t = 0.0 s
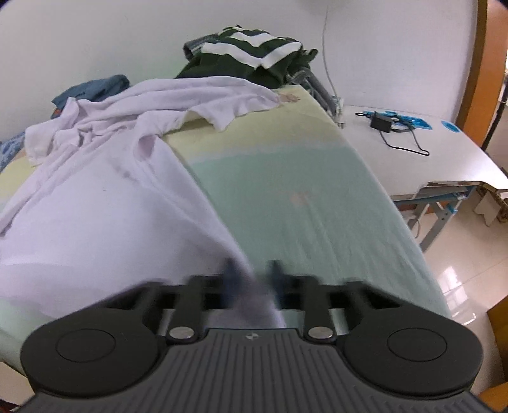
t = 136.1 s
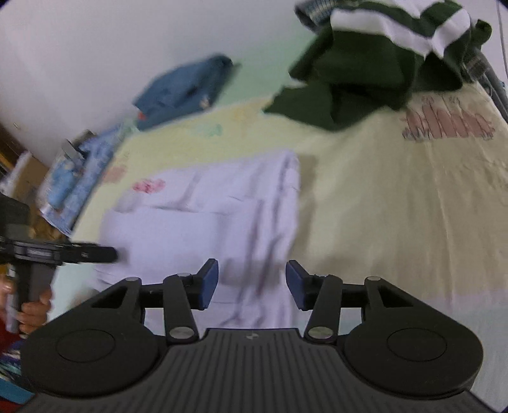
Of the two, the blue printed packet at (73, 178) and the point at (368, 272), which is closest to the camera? the point at (368, 272)
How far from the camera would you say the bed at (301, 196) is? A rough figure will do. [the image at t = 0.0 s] approx. 223 mm
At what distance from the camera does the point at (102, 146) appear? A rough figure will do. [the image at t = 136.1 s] approx. 715 mm
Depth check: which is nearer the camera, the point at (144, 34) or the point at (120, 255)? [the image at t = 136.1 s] the point at (120, 255)
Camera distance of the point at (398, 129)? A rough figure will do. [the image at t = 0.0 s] approx. 621 mm
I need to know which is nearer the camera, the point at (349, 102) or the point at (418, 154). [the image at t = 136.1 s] the point at (418, 154)
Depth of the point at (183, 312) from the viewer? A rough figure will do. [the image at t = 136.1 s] approx. 66 mm
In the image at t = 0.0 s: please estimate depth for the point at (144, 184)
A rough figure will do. approx. 237 mm
